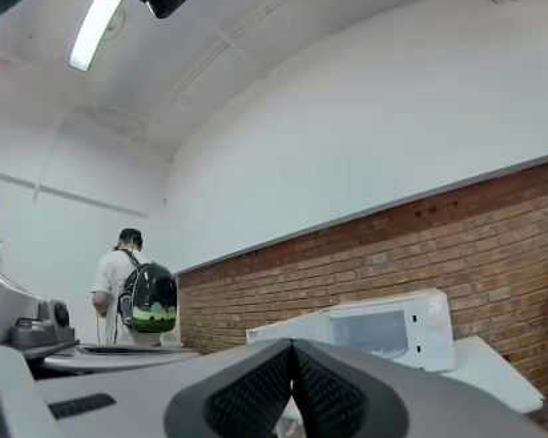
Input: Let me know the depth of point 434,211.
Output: 32.8 inches
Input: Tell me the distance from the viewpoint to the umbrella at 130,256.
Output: The camera can't see the umbrella from here.
